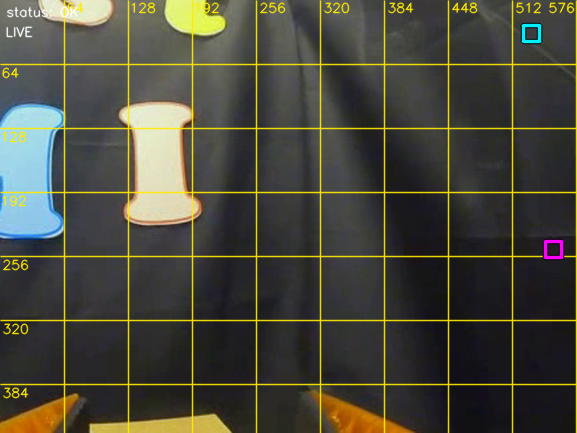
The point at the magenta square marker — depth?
51.9 cm
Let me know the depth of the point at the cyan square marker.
53.3 cm
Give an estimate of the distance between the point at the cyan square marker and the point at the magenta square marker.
36.4 cm
